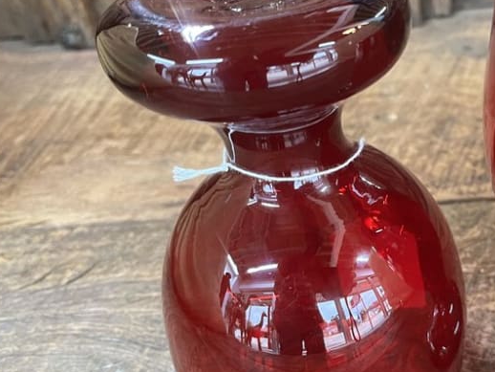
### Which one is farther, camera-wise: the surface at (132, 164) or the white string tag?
The surface at (132, 164).

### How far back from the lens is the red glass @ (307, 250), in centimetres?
49.1 centimeters.

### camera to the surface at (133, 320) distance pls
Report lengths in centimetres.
62.0 centimeters.

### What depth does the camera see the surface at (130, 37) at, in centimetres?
45.3 centimeters.

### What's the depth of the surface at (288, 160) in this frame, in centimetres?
49.1 centimeters.

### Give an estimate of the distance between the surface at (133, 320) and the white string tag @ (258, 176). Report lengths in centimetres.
16.3 centimeters.

